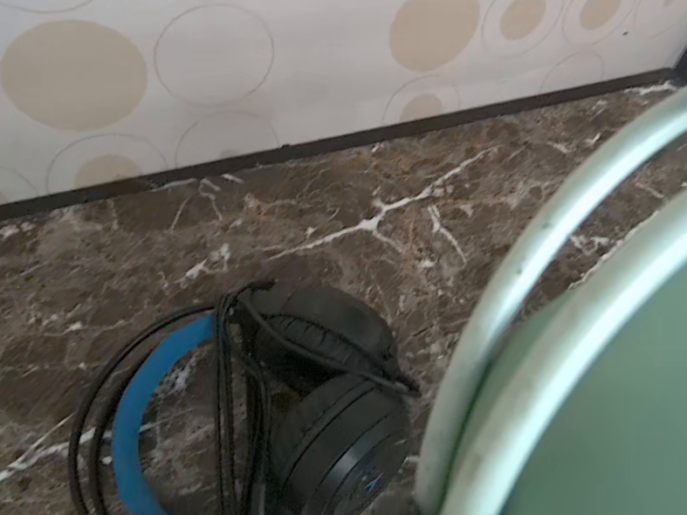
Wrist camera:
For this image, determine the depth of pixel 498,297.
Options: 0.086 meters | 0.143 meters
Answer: 0.086 meters
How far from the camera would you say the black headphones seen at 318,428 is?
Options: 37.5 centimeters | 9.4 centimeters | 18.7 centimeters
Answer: 37.5 centimeters
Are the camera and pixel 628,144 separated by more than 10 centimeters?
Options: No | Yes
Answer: No
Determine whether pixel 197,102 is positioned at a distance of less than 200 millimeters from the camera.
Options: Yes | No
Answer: No
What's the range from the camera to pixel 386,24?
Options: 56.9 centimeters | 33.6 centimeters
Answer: 56.9 centimeters
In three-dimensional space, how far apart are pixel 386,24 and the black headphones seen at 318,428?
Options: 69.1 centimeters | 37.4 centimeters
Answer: 37.4 centimeters
